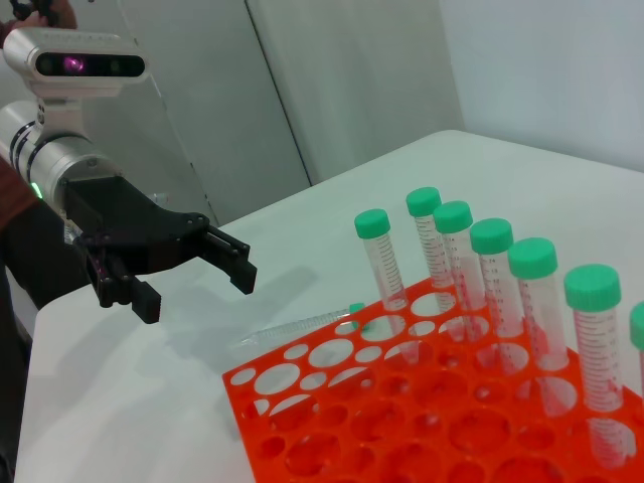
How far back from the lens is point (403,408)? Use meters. About 0.332 meters from the camera.
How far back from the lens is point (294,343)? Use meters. About 0.408 meters from the camera.
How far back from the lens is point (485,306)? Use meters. About 0.365 meters from the camera.
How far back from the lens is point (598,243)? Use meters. About 0.498 meters from the camera.
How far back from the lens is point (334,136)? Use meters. About 1.711 meters from the camera.
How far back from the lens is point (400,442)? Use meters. About 0.307 meters from the camera.
